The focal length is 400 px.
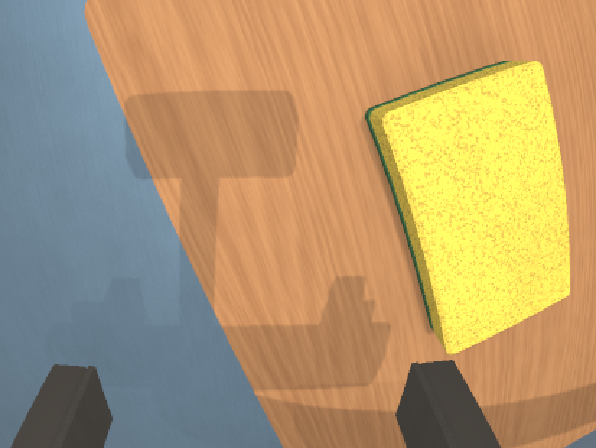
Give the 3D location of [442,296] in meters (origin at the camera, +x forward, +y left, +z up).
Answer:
(0.156, -0.059, -0.029)

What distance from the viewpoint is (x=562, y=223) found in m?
0.151

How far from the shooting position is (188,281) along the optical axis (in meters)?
0.169

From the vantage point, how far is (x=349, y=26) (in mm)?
141

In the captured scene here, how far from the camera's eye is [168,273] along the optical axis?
6.57 inches

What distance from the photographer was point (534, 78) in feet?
0.422

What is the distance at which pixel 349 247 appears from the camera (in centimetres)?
17.1

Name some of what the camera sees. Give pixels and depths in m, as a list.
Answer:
- sponge (479, 197): 0.142 m

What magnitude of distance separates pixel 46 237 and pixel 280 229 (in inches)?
4.13

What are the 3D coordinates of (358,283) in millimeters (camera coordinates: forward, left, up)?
(178, -27, -27)

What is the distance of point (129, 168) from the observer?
0.150 metres

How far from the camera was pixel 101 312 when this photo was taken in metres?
0.170

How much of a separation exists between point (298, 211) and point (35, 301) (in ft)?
0.440
